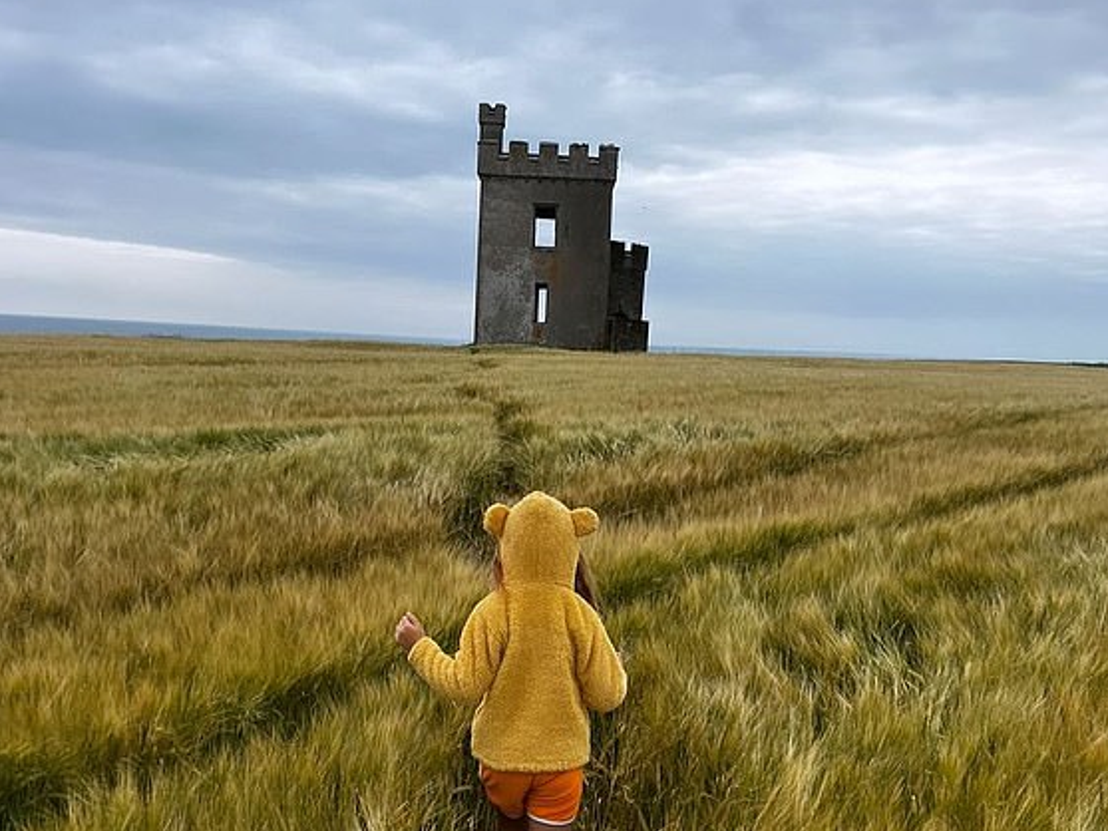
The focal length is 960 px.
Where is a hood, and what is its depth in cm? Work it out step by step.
Position in the image: (540, 539)
Edges: (488, 531), (593, 531)
Apparent size = 593 - 488 = 105 px
Actual size ≈ 20.8 cm
Depth = focal length · actual size / apparent size = 960 · 20.8 / 105 = 190.2 cm
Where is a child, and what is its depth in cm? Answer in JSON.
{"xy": [530, 720], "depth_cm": 184.0}
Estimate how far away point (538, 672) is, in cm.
186.7
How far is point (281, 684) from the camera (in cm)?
248.0
